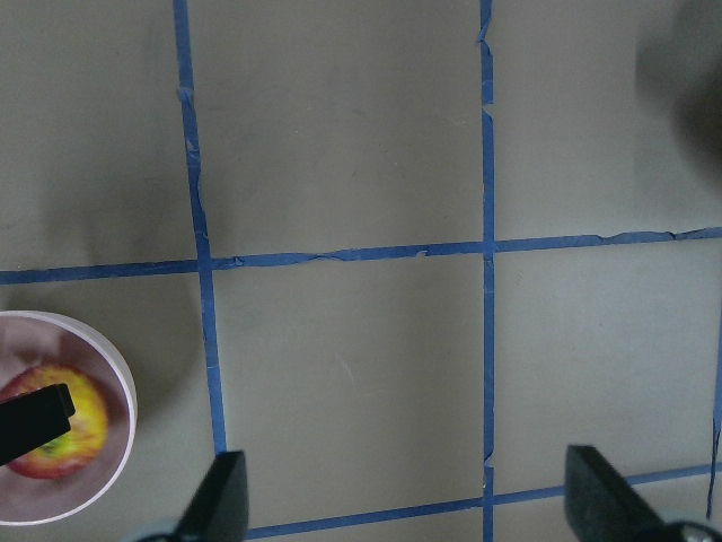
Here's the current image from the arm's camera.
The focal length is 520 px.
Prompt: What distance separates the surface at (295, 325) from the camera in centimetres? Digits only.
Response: 42.7

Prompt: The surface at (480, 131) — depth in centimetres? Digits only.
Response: 42.8

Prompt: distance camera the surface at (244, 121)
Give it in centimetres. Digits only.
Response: 39.7

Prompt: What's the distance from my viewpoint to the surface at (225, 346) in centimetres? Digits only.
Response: 42.1

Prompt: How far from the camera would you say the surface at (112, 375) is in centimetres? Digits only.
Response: 39.5

